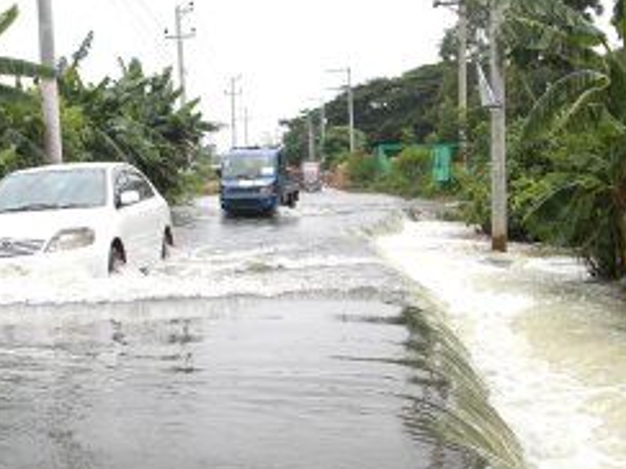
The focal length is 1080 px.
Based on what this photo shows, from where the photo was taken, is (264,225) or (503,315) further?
(264,225)

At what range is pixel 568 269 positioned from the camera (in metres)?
18.9

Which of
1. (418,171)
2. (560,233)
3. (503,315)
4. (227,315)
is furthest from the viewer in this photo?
(418,171)

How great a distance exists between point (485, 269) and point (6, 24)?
370 inches

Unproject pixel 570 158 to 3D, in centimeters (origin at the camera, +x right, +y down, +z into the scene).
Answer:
(357, -104, 1557)

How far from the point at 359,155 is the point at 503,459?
62.9 m

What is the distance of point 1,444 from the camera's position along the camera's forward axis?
17.6 ft

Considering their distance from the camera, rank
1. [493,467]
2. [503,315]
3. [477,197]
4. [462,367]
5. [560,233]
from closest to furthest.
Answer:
1. [493,467]
2. [462,367]
3. [503,315]
4. [560,233]
5. [477,197]

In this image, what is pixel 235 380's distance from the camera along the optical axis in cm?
715

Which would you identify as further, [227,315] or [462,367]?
[227,315]

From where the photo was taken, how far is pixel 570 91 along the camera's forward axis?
567 inches

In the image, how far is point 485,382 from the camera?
9.29 m

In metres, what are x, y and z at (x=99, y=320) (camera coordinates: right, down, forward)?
(-2.00, 0.80, 9.95)

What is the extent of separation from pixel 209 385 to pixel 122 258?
19.5 ft

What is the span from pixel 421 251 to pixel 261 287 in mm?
9838

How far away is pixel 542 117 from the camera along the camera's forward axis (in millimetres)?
14573

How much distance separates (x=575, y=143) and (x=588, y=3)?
20.5m

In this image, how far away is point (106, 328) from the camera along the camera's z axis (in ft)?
31.1

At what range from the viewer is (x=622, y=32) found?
14.2m

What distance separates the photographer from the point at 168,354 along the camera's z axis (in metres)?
8.12

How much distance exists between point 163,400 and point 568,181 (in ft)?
34.0

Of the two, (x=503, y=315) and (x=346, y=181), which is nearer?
(x=503, y=315)

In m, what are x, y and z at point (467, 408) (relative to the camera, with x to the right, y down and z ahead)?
(0.97, 1.10, 6.85)
